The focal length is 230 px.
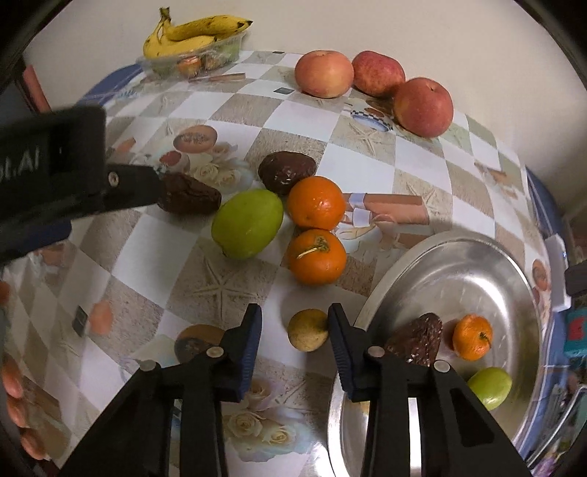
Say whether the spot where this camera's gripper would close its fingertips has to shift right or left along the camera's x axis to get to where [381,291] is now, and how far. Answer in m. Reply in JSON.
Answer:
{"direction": "right", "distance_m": 0.050}

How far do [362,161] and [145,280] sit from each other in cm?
21.2

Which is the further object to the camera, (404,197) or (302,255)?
(404,197)

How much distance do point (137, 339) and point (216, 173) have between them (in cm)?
15.4

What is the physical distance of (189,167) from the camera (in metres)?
0.187

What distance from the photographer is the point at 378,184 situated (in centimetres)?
18.0

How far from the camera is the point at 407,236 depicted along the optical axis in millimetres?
168

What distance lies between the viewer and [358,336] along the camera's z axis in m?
0.090

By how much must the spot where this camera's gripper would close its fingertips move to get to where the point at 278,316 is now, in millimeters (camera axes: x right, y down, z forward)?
(-11, 6, 16)

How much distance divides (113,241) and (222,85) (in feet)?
0.808

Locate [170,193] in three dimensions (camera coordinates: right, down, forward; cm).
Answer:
(-9.1, -4.4, 14.7)

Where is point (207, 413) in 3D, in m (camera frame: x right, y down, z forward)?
(-0.024, 0.046, 0.049)

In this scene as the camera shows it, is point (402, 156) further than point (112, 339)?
Yes

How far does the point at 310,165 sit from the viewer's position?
164mm

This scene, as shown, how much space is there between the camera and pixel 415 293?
150mm

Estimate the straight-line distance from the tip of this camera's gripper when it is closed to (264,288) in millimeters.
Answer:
32

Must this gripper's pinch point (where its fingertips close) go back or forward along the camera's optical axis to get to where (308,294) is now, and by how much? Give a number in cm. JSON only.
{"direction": "forward", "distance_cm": 2.2}

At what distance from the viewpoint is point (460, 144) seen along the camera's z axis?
231mm

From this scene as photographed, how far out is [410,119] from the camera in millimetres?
200

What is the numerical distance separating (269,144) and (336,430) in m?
0.227

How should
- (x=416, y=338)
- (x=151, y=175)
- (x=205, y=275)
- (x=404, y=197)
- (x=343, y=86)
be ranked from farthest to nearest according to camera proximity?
1. (x=343, y=86)
2. (x=404, y=197)
3. (x=205, y=275)
4. (x=416, y=338)
5. (x=151, y=175)

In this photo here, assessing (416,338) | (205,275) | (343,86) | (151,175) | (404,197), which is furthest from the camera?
(343,86)

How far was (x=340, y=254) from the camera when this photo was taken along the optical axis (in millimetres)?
134

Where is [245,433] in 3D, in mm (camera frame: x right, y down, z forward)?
(-32, 123, 113)

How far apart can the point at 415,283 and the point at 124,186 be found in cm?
18.0

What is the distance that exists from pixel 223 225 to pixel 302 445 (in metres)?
0.158

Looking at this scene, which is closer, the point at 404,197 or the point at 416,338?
the point at 416,338
